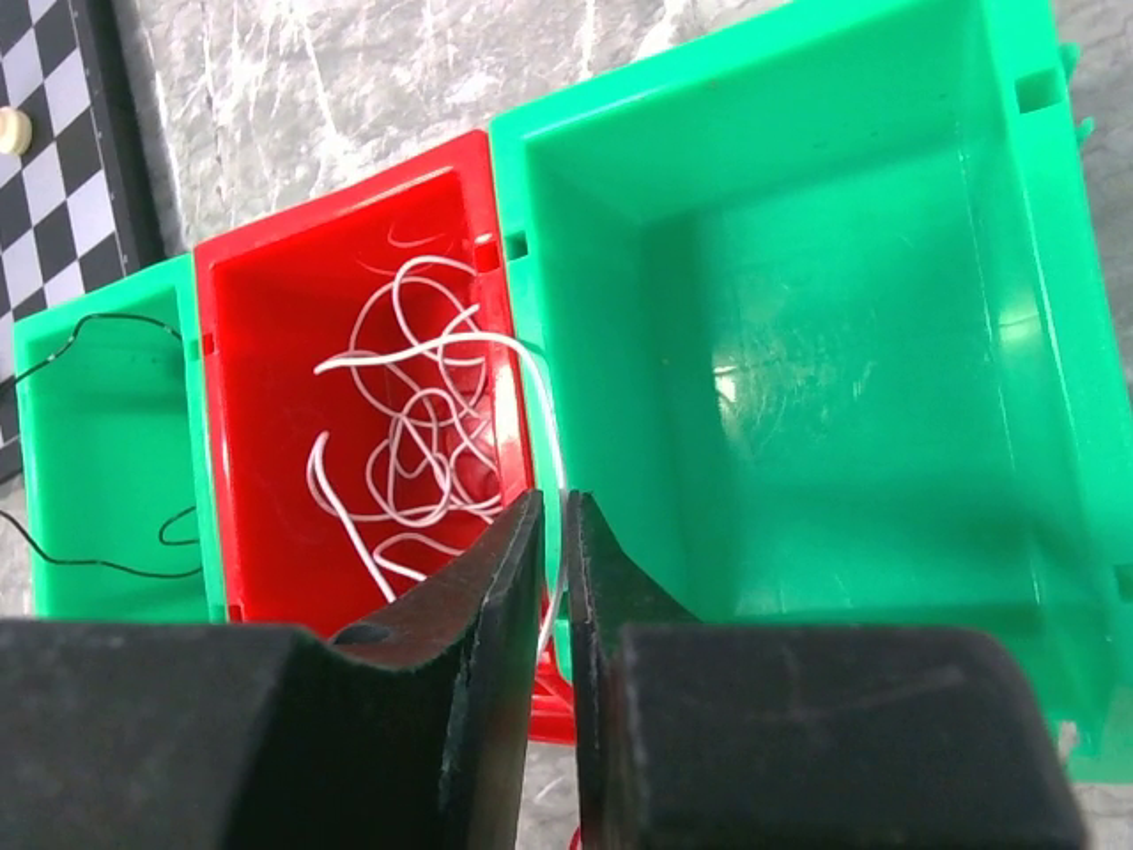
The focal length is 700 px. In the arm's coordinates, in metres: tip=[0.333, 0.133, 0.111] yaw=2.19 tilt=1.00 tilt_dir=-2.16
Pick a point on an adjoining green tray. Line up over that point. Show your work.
Adjoining green tray: at (808, 293)
Where the gripper would land: (703, 485)
Offset right in the image ≈ 0.034 m
Offset up in the image ≈ 0.060 m
Image right, in the arm's axes = (cos(yaw), sin(yaw)) = (cos(2.19), sin(2.19)) = (-0.580, 0.814)
Image up, in the arm's axes = (-sin(yaw), cos(yaw)) = (-0.814, -0.580)
Move = offset right × image right + offset up × image up = 0.034 × (-0.580, 0.814) + 0.060 × (-0.814, -0.580) = (-0.069, -0.007) m
Goal = tip + move = (0.333, 0.133) + (-0.069, -0.007) = (0.264, 0.126) m
Length of the move = √((-0.069)² + (-0.007)²) = 0.069 m
Lined up before moving (within 0.02 m)? 0.069 ≥ 0.02, so no
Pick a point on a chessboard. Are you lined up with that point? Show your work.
Chessboard: at (80, 231)
Where the gripper would land: (703, 485)
Offset right in the image ≈ -0.333 m
Offset up in the image ≈ 0.128 m
Image right, in the arm's axes = (cos(yaw), sin(yaw)) = (cos(2.19), sin(2.19)) = (-0.580, 0.814)
Image up, in the arm's axes = (-sin(yaw), cos(yaw)) = (-0.814, -0.580)
Move = offset right × image right + offset up × image up = -0.333 × (-0.580, 0.814) + 0.128 × (-0.814, -0.580) = (0.089, -0.345) m
Goal = tip + move = (0.333, 0.133) + (0.089, -0.345) = (0.422, -0.212) m
Length of the move = √(0.089² + (-0.345)²) = 0.356 m
Lined up (within 0.02 m)? 0.356 ≥ 0.02, so no
